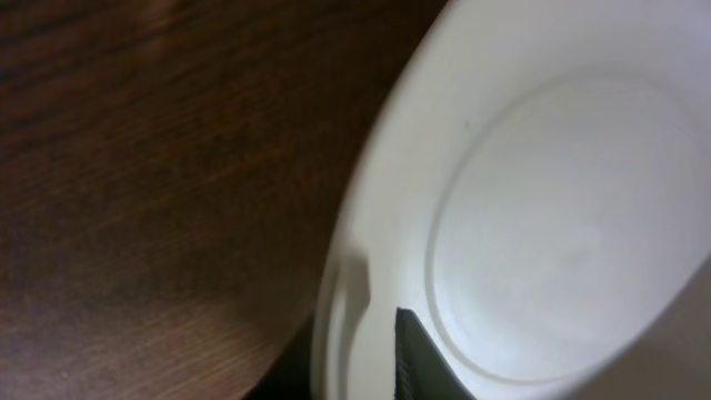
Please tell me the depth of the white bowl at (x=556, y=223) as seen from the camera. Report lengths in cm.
11.2

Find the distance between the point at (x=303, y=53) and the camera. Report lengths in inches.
3.5

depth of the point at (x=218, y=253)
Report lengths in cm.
9.7

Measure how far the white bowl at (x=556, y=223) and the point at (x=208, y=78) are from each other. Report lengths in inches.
4.2

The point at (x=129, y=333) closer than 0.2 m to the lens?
yes

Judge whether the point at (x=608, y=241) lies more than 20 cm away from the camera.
no

